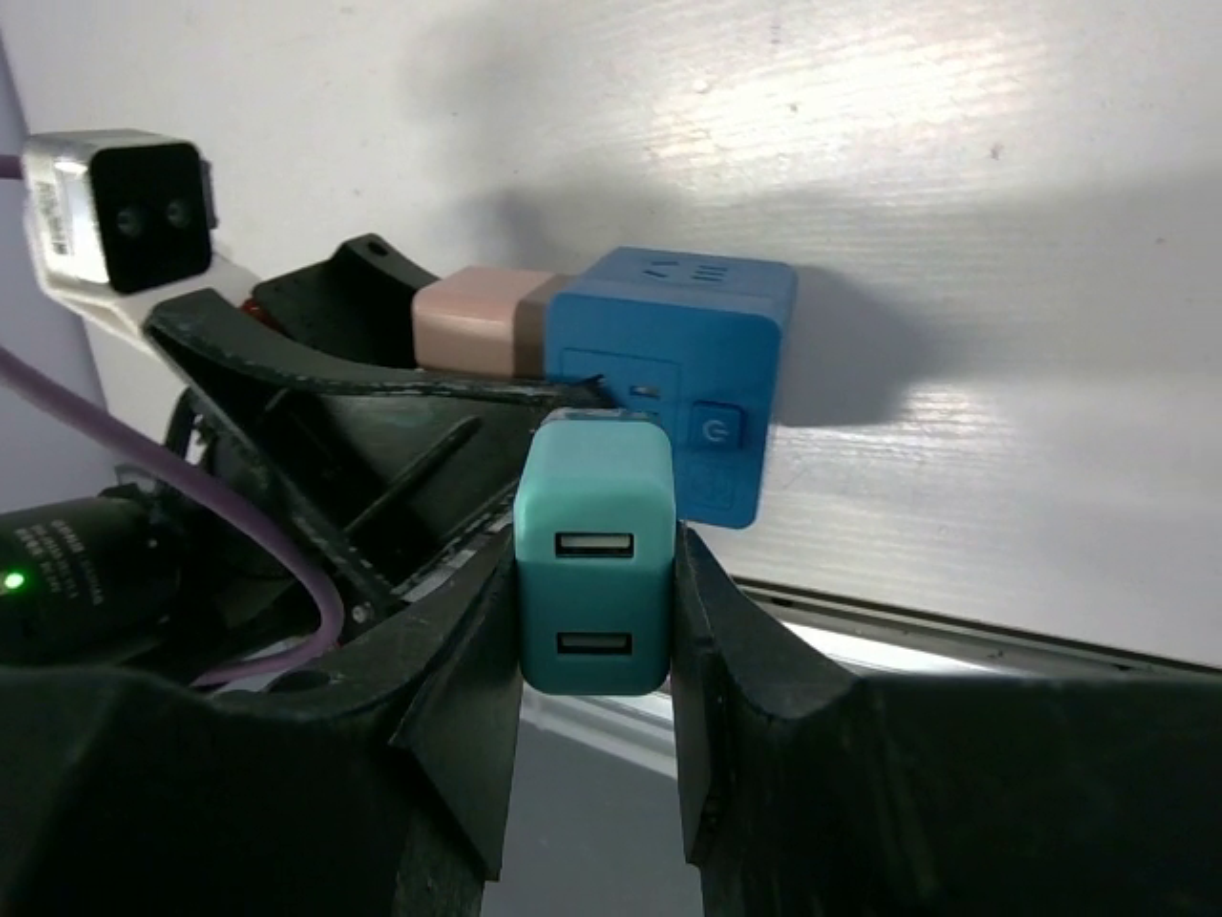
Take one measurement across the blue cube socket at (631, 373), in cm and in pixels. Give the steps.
True size ≈ 5.8 cm
Endpoints: (547, 358), (775, 399)
Apparent size = √((775 − 547)² + (399 − 358)²) = 232 px
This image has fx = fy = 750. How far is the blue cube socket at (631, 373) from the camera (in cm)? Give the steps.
Distance = focal length × true size / apparent size = 750 × 5.8 / 232 = 18.8 cm
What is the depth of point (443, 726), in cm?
8.3
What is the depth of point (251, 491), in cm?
23.4
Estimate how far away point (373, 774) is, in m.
0.06
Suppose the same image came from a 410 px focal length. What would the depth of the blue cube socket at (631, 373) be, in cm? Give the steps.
Distance = focal length × true size / apparent size = 410 × 5.8 / 232 = 10.2 cm
